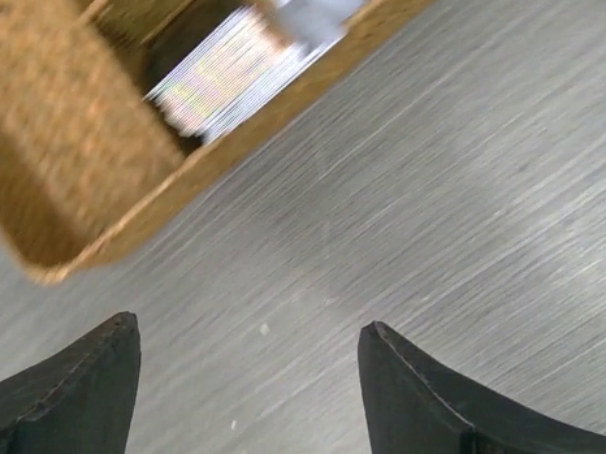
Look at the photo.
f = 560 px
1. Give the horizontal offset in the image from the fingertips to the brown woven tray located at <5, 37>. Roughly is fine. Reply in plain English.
15 cm left to line up with the brown woven tray located at <5, 37>.
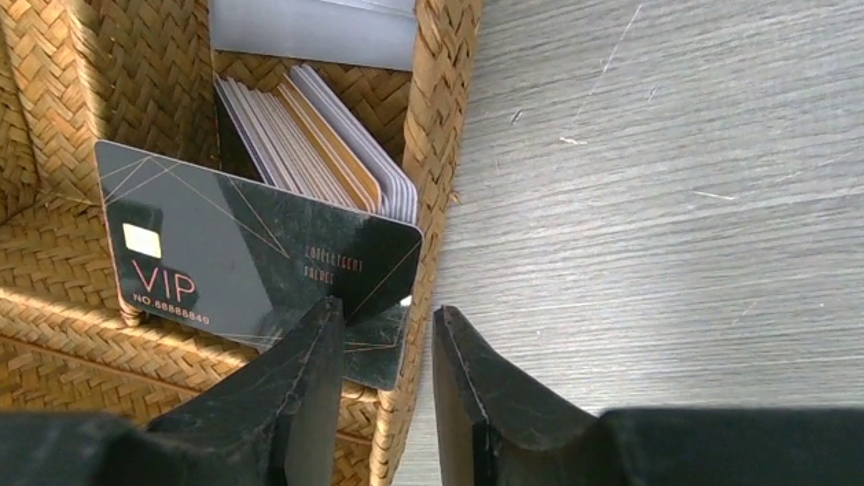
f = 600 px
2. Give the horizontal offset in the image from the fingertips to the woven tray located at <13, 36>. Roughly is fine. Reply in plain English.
14 cm left to line up with the woven tray located at <13, 36>.
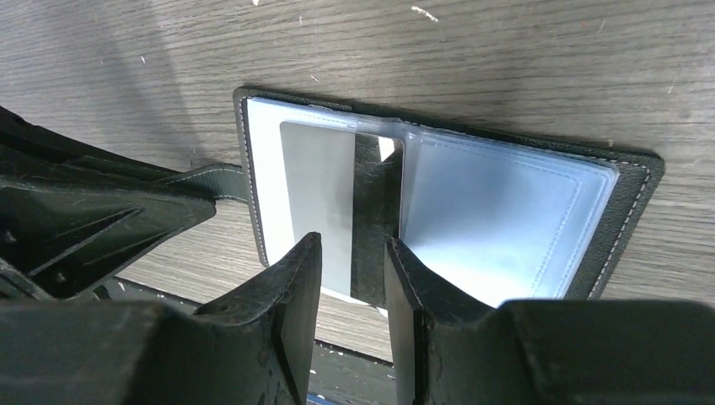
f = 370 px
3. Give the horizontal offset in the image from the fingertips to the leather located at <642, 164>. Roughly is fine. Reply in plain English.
9 cm right to line up with the leather located at <642, 164>.
